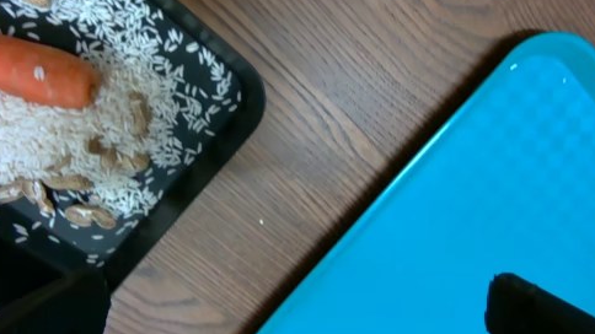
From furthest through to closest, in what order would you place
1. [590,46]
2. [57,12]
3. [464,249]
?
[464,249]
[590,46]
[57,12]

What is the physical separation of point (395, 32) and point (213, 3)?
11.6 cm

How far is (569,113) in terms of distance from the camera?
0.291 m

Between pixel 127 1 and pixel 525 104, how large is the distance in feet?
0.889

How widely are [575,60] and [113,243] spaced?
0.335 m

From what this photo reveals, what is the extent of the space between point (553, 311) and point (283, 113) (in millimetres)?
200

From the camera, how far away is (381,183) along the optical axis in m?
0.282

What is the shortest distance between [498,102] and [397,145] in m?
0.079

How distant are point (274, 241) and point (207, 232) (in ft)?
0.152

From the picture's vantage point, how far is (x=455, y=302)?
12.57 inches

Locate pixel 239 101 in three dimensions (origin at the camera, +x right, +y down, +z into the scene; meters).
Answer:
(-0.036, -0.041, 0.246)

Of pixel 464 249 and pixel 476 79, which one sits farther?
pixel 464 249

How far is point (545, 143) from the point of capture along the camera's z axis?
29.4 cm

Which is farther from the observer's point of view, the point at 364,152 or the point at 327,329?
the point at 327,329

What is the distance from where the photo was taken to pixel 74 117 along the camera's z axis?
0.715 feet

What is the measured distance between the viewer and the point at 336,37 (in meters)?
0.248

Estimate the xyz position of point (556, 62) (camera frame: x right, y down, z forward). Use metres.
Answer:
(0.183, -0.074, 0.276)

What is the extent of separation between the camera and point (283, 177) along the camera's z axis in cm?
26.7

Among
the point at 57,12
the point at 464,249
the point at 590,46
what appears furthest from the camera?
the point at 464,249

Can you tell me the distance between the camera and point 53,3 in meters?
0.212

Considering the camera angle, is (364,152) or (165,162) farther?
(364,152)

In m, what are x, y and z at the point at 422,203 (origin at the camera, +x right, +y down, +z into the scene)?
(0.090, 0.026, 0.289)

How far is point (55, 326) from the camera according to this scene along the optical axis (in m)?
0.077
